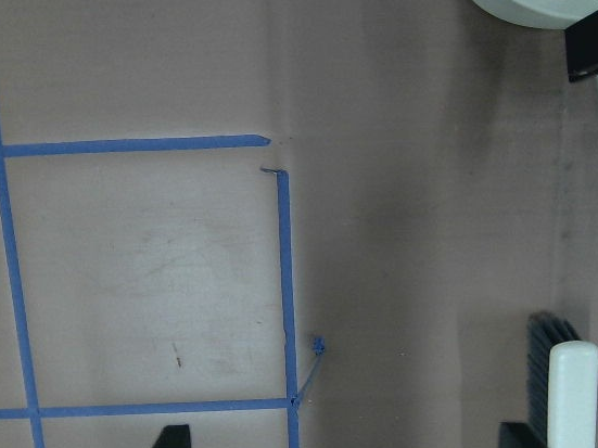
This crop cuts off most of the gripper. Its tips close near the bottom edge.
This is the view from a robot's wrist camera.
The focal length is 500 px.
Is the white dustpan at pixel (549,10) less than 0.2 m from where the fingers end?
no
